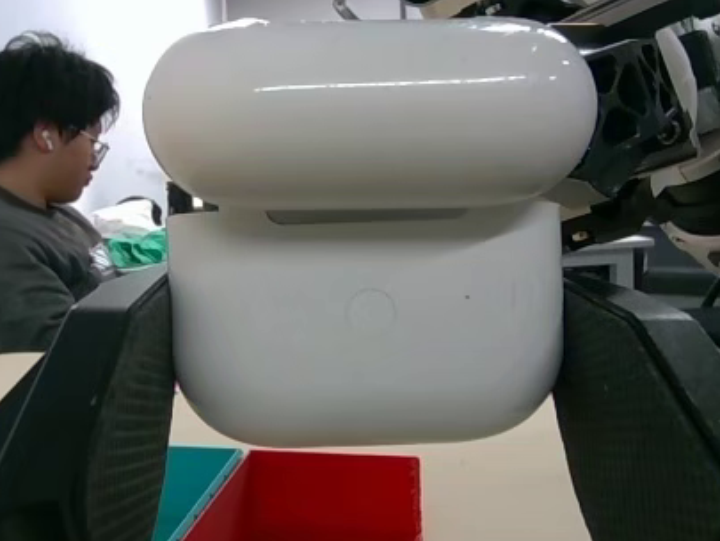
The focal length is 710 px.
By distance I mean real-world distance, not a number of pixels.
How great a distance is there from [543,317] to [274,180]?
0.04 metres

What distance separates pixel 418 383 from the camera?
8.6cm

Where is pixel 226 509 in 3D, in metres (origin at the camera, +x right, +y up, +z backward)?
(-0.055, -0.097, -0.283)

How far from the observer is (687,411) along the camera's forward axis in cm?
6.5

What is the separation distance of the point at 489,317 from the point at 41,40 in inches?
40.72

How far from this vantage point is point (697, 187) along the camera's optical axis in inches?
11.02

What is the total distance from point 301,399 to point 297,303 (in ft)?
0.04

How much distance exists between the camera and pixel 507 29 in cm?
7.9

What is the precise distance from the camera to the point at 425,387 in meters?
0.09

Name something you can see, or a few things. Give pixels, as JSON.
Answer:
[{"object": "single red tray", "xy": [315, 518]}]

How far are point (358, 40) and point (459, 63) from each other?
1.1 centimetres

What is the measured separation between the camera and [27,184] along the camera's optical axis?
3.068ft

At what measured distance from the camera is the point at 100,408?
0.207 ft

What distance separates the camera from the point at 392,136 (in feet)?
0.24

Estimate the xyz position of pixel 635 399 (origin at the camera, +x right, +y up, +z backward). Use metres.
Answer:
(0.028, -0.013, -0.073)
